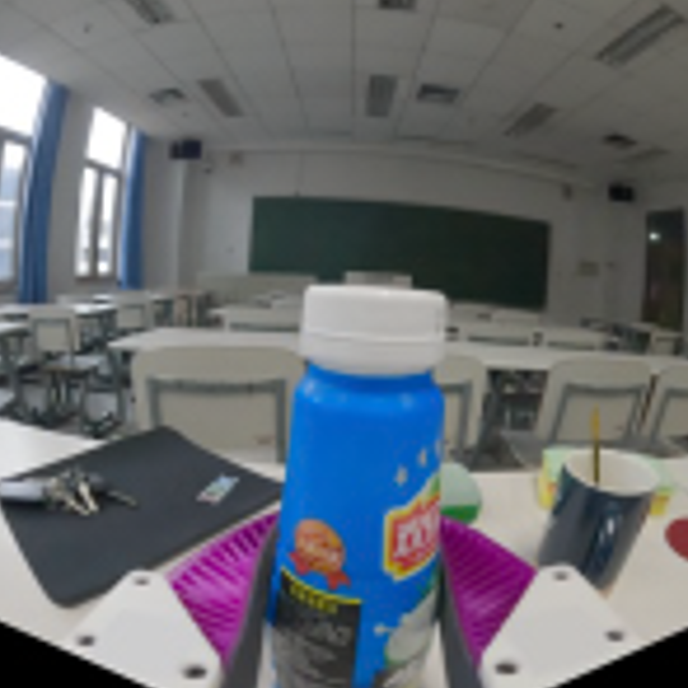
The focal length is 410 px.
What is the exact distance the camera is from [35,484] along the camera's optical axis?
11.83 inches

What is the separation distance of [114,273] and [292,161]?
3.049 m

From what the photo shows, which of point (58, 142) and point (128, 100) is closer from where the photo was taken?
point (58, 142)

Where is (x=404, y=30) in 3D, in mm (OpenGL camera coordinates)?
(481, 2598, -2598)

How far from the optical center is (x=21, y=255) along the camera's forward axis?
8.659 feet

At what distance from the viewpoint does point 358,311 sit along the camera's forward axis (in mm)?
92

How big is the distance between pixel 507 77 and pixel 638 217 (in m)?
4.335

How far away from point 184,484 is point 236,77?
169.04 inches

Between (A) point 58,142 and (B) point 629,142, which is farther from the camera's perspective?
(B) point 629,142

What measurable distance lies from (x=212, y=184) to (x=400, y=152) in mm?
2901

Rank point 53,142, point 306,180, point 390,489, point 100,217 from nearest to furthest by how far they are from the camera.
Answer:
point 390,489 → point 53,142 → point 100,217 → point 306,180

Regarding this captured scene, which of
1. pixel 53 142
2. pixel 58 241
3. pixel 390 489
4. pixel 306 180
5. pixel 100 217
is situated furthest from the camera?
pixel 306 180

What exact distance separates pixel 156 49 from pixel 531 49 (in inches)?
126.78

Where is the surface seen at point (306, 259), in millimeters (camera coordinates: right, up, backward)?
(-541, 1222, -5835)

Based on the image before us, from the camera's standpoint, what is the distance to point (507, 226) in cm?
594.1

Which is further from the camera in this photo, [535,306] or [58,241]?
[535,306]

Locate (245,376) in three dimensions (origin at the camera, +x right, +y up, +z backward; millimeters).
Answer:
(-221, -72, -902)

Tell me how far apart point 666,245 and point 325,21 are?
19.492 ft

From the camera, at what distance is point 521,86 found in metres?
3.307

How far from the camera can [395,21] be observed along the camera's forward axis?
2466 millimetres

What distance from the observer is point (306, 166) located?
577.6cm

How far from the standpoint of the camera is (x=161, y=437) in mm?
472

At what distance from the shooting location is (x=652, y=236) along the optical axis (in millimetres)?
5253
